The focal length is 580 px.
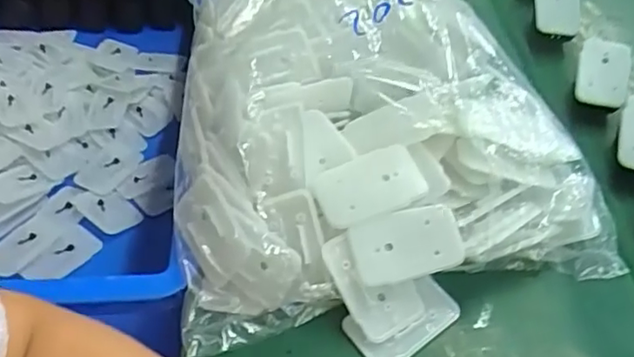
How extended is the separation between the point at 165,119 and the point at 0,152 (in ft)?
0.540

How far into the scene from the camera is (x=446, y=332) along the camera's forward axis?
0.351 m

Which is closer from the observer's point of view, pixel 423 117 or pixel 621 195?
pixel 423 117

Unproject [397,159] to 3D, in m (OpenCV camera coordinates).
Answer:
(0.052, -0.012, 0.371)

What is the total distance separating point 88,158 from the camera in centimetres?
62.0

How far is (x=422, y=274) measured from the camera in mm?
352

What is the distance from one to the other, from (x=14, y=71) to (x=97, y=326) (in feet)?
1.576

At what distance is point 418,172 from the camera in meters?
0.368

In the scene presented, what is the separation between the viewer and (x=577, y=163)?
0.388 meters

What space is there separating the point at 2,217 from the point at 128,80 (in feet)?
0.700

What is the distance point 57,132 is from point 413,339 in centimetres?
46.1

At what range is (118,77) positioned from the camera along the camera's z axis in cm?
68.9

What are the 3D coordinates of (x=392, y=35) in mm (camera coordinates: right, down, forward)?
(58, -108, 443)

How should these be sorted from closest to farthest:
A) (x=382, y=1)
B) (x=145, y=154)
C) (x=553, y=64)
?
1. (x=382, y=1)
2. (x=553, y=64)
3. (x=145, y=154)

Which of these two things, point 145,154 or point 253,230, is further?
point 145,154

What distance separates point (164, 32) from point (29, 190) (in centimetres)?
27.1

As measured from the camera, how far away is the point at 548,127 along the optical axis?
40.2 cm

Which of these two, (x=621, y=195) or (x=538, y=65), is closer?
(x=621, y=195)

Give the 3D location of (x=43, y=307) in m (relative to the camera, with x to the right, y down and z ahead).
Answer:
(-0.139, 0.066, 0.299)

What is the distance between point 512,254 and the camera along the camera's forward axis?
0.371m

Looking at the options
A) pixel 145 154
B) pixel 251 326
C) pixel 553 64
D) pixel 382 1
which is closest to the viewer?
pixel 251 326

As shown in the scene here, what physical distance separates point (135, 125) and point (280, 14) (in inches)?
11.45

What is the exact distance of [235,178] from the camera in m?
0.387
